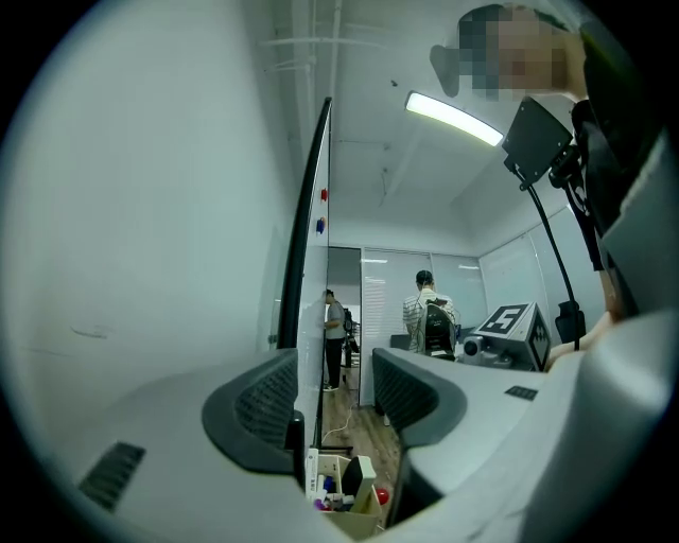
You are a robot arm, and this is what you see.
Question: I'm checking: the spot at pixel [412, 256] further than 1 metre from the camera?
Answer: yes

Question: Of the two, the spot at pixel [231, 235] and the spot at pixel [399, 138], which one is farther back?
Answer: the spot at pixel [399, 138]

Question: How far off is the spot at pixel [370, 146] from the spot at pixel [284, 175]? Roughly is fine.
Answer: 1.3 metres

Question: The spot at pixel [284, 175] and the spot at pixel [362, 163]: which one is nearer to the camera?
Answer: the spot at pixel [284, 175]

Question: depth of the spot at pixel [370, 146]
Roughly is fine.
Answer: 2.0 metres

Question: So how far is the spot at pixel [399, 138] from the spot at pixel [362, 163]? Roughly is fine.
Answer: 0.7 metres

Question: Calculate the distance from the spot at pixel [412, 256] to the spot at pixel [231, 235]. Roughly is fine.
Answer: 2.5 metres

